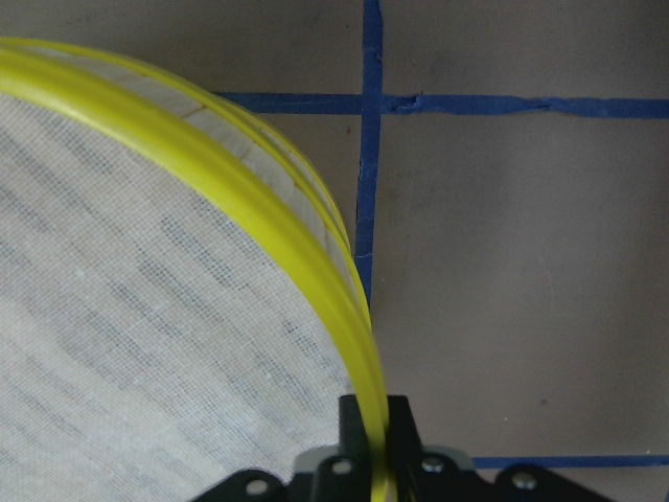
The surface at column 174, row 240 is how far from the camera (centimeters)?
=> 14.5cm
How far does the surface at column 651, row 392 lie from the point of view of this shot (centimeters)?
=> 32.0cm
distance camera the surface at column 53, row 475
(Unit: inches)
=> 7.1in
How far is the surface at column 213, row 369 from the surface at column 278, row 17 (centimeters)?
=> 16.9cm
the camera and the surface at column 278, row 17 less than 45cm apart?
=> Yes
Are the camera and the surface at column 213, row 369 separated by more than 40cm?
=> No
